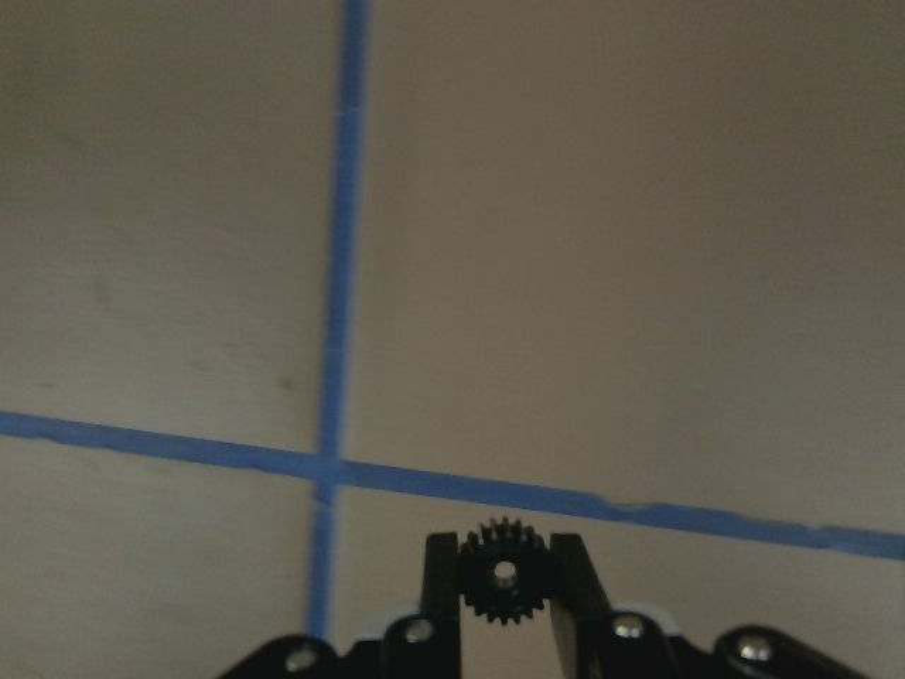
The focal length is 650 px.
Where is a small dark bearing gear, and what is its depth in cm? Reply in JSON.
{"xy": [504, 565], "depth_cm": 15.0}
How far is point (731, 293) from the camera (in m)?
0.241
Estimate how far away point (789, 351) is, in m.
0.242
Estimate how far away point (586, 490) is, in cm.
25.2
